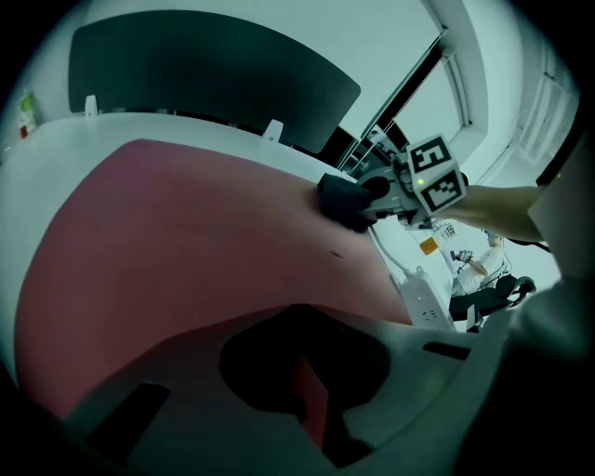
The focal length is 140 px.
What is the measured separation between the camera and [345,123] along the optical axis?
0.473 meters

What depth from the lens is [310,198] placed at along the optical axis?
0.730 ft

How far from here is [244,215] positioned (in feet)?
0.458

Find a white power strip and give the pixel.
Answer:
(423,303)

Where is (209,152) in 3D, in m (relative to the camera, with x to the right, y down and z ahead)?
(-0.132, -0.130, 0.174)

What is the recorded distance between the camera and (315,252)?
151 mm

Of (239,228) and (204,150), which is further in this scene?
(204,150)

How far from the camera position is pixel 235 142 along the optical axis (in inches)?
9.36

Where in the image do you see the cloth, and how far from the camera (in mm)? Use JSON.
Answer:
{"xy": [347, 202], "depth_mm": 203}

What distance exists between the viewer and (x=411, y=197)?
0.554 feet

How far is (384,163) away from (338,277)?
1.022 m

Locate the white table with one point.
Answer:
(56, 149)

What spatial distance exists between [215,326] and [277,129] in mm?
414

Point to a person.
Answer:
[475,270]

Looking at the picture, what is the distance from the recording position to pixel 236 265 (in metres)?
0.113

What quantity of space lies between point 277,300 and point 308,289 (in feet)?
0.102

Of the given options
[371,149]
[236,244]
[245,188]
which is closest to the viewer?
[236,244]

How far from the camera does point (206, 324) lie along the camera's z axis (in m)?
0.083

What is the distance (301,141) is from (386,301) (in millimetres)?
424

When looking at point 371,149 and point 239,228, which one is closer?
point 239,228

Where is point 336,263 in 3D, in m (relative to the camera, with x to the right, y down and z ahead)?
(0.045, 0.030, 0.155)
